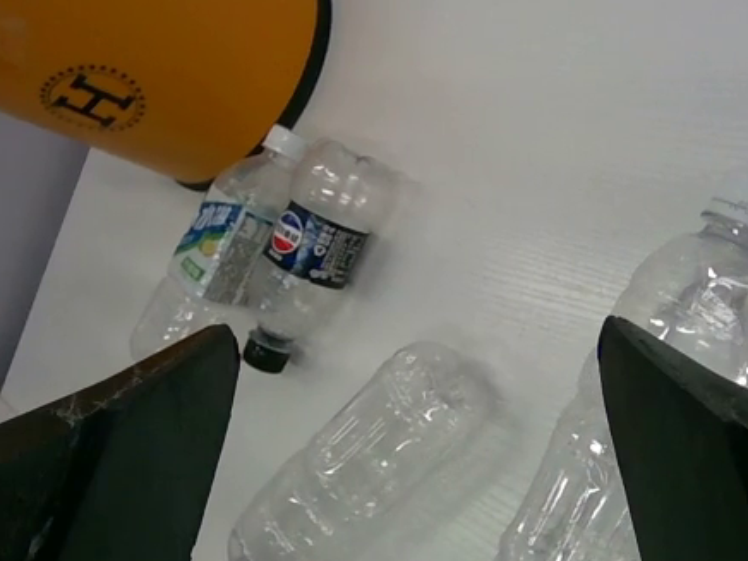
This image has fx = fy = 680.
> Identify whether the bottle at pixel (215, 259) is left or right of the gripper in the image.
Left
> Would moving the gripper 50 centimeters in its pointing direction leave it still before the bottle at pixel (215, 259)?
No
